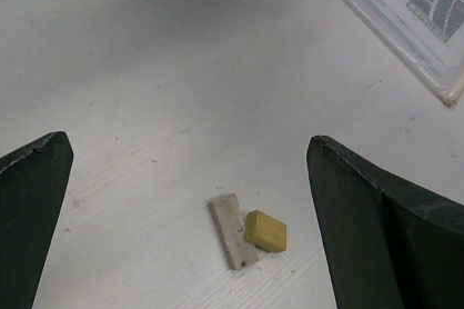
- At which pixel can you see a desk, and how far away, in cm?
- [22, 13], 36 cm
- Quick check: the yellow block wider than 1.1 cm?
- Yes.
- Locate the grey stick and estimate the distance from the camera (cm).
- [231, 232], 33 cm
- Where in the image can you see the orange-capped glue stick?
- Orange-capped glue stick not visible.
